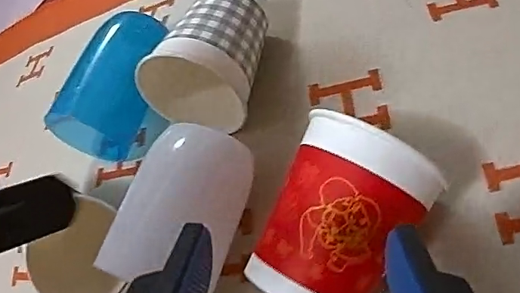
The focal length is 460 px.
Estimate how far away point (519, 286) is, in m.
0.180
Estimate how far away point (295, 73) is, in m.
0.300
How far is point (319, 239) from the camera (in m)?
0.171
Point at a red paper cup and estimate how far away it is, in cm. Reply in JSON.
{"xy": [354, 182], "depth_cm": 17.3}
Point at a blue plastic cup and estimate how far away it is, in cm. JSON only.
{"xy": [97, 113], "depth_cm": 28.0}
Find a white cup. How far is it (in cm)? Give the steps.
Position in the image: (198, 172)
Edge pixels: (128, 189), (236, 229)
Span in pixels = sqrt((236 - 128)**2 + (229 - 189)**2) = 115 px
Real span ~ 5.8 cm
Depth = focal length * real span / span in pixels = 460 * 5.8 / 115 = 23.2 cm
